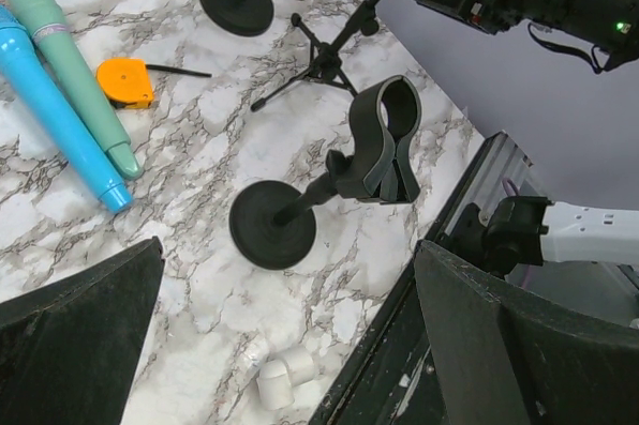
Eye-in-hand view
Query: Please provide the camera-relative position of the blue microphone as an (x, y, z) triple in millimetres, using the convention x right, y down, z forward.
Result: [-289, -152, 394]
